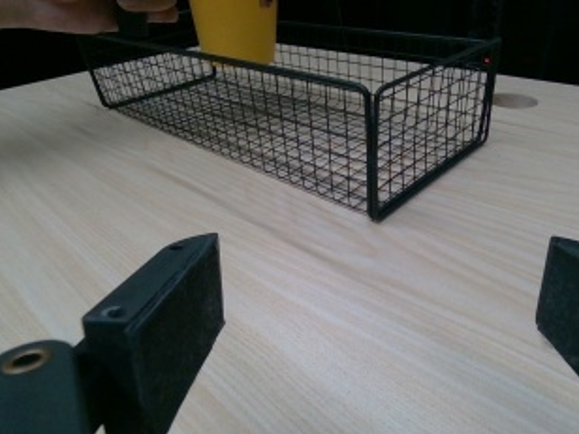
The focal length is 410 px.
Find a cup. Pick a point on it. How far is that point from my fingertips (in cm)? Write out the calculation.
Where the fingertips would meet: at (371, 249), depth ≈ 11.2 cm
Cup: at (234, 29), depth ≈ 31.3 cm
Forward = object depth − fingertip depth = 31.3 − 11.2 = 20.1 cm
Right of the fingertips ≈ -9.0 cm
Down from the fingertips ≈ -15.8 cm
Straight-line distance = √(forward² + right² + down²) = √(20.1² + (-9.0)² + (-15.8)²) = 27.1 cm
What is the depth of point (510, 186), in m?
0.268
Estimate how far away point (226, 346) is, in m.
0.172
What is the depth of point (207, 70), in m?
0.540
